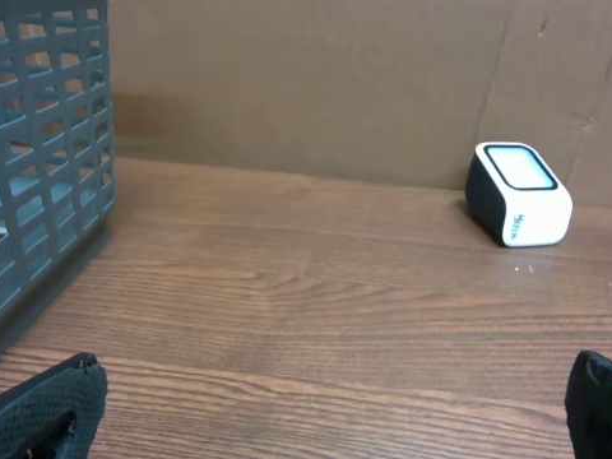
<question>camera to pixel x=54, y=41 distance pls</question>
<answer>Around 0.288 metres</answer>
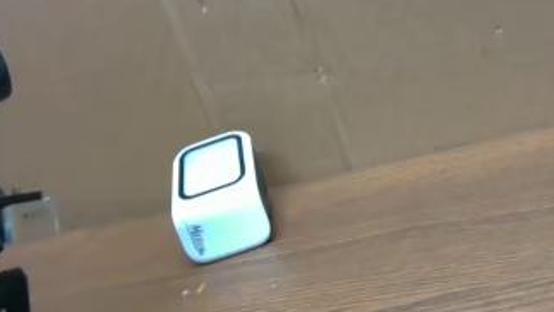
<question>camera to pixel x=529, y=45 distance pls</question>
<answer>Around 0.542 metres</answer>
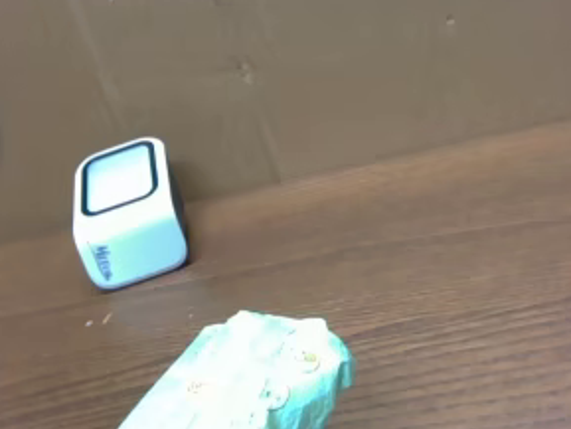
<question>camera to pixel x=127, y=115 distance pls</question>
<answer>Around 0.654 metres</answer>
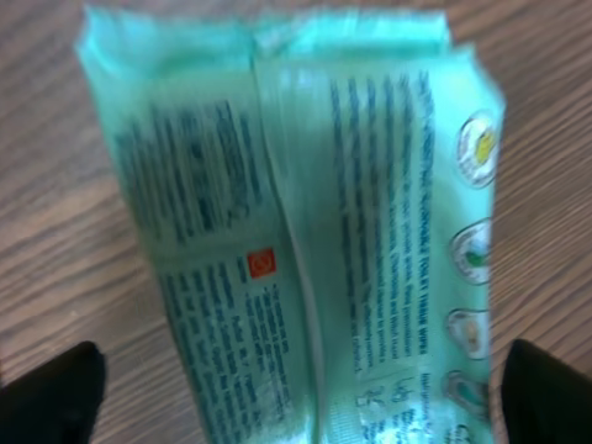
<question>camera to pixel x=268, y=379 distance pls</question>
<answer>Around 0.085 metres</answer>
